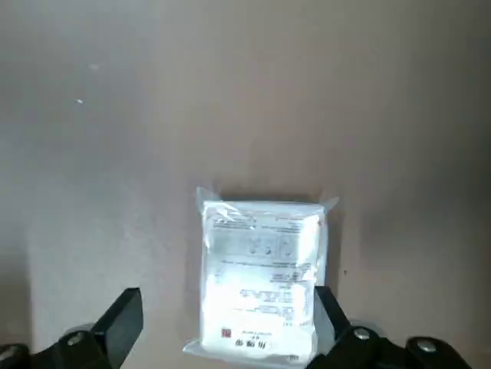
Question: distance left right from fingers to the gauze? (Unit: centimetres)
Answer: right by 1.7 cm

